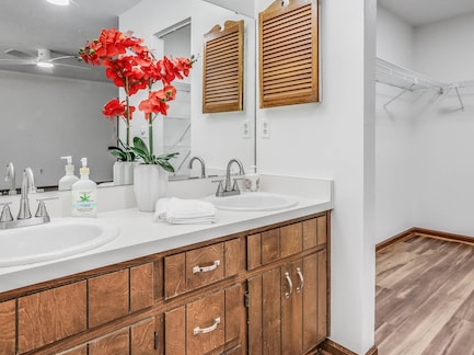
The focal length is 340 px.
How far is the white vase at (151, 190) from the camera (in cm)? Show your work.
Edge pixels: (151, 164), (151, 211)
Physical size ~ 21.4 cm
Size in pixels = 211 - 164 = 47 px
Distance = focal length * physical size / size in pixels = 340 * 21.4 / 47 = 154.8 cm
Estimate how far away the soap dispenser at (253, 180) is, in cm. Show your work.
Edge pixels: (251, 165), (256, 191)
Physical size ~ 16.4 cm
Size in pixels = sqrt((256 - 251)**2 + (191 - 165)**2) = 26 px
Distance = focal length * physical size / size in pixels = 340 * 16.4 / 26 = 214.5 cm
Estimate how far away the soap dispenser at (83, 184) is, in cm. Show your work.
Edge pixels: (84, 157), (84, 216)
Physical size ~ 24.2 cm
Size in pixels = 216 - 157 = 59 px
Distance = focal length * physical size / size in pixels = 340 * 24.2 / 59 = 139.5 cm
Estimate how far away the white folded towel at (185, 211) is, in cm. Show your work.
Edge pixels: (154, 210), (217, 210)
Physical size ~ 24.2 cm
Size in pixels = 217 - 154 = 63 px
Distance = focal length * physical size / size in pixels = 340 * 24.2 / 63 = 130.6 cm
